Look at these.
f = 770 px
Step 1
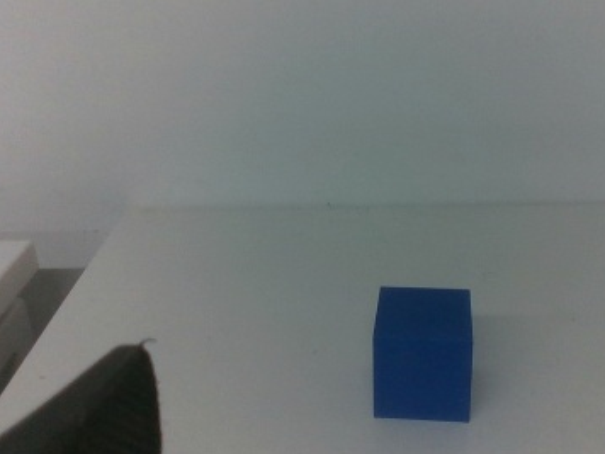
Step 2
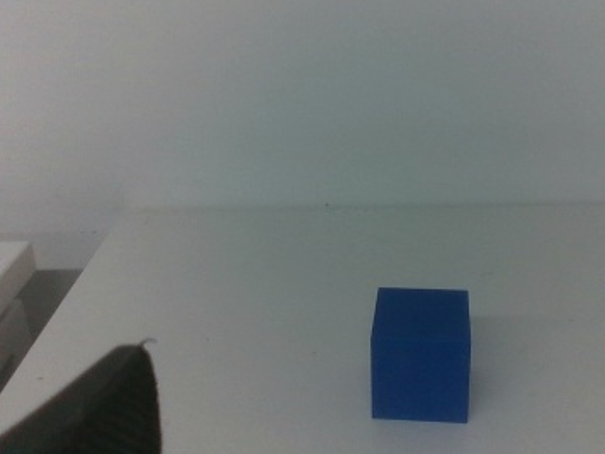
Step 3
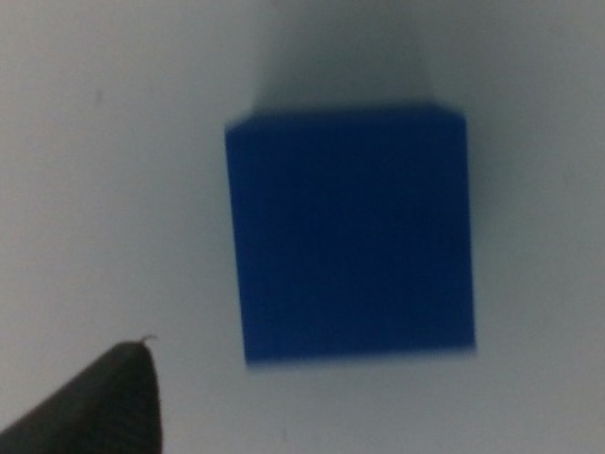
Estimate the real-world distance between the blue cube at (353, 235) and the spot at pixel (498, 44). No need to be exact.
Approx. 8 centimeters.
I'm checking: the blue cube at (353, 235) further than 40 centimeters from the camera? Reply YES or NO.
NO.
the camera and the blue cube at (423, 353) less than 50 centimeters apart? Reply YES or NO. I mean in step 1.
YES.
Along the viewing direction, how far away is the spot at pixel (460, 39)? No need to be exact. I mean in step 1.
Approx. 58 centimeters.
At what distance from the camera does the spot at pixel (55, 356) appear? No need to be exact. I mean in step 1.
Approx. 48 centimeters.
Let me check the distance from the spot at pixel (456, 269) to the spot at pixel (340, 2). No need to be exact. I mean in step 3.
Approx. 8 centimeters.
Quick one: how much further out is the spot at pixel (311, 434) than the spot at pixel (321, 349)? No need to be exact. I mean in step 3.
Approx. 5 centimeters.
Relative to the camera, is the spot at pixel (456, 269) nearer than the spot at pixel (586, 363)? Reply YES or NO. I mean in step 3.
YES.
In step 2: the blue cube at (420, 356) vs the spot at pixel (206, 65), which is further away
The spot at pixel (206, 65).
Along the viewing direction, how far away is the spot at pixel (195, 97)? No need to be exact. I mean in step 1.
Approx. 62 centimeters.
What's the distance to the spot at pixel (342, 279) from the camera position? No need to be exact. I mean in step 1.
Approx. 54 centimeters.
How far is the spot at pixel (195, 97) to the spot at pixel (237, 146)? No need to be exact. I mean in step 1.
Approx. 5 centimeters.
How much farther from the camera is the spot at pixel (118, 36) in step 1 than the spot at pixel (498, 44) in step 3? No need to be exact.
40 centimeters.
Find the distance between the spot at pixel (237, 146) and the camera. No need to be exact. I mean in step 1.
Approx. 63 centimeters.
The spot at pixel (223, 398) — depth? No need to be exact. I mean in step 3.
Approx. 23 centimeters.
